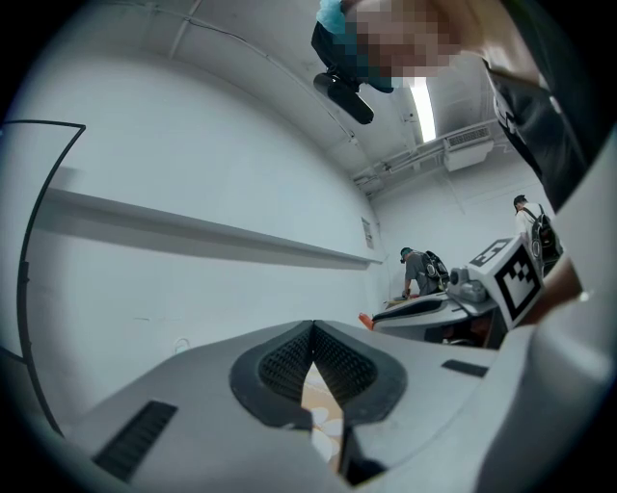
Question: So how far away from us is the spot at pixel (x=345, y=150) in this picture? Reply in plain English.
Answer: The camera is 1.92 m from the spot at pixel (x=345, y=150).

Question: Am I right that the spot at pixel (x=189, y=259) is closer to the camera than the spot at pixel (x=440, y=242), or not? (Y/N)
Answer: Y.

Question: Between the spot at pixel (x=345, y=150) and the spot at pixel (x=440, y=242), how far is it? Reply in plain English.
Answer: roughly 2.17 m

